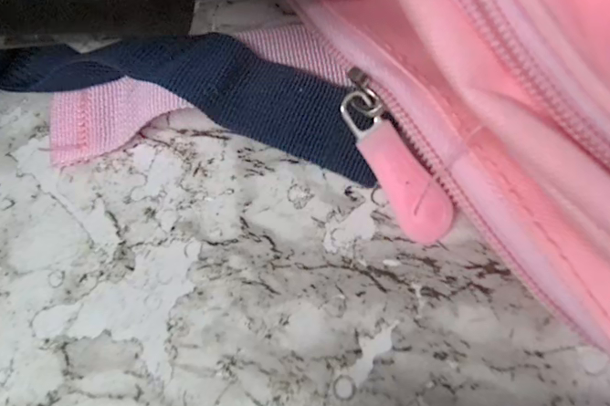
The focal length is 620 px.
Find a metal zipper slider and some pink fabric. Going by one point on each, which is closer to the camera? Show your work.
Metal zipper slider: pixel (420, 204), depth ≈ 15.3 cm
Pink fabric: pixel (97, 117), depth ≈ 19.1 cm
Compare the depths: 15.3 < 19.1
Answer: metal zipper slider
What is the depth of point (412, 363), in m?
0.146
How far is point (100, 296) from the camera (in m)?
0.169
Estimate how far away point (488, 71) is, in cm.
11.8
